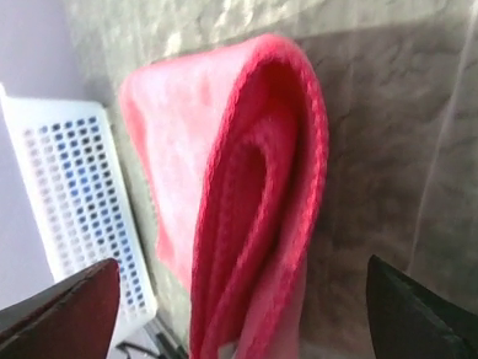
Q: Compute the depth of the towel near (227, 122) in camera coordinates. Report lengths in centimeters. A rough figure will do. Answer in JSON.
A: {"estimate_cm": 11}
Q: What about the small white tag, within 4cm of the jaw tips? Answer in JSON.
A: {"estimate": true}
